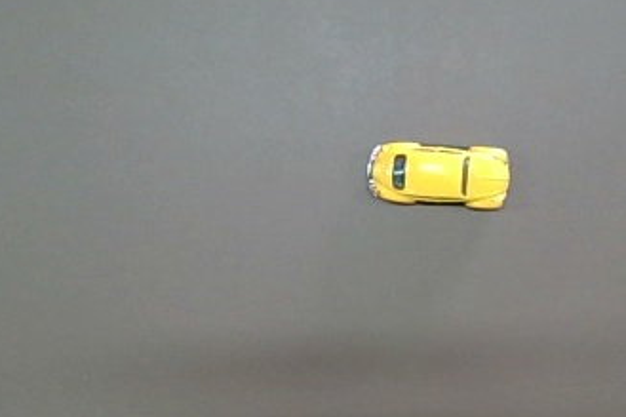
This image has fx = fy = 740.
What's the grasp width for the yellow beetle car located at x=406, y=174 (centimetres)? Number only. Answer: 4.3
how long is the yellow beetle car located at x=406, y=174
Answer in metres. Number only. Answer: 0.108
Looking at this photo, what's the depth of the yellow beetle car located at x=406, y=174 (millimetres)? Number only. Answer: 556
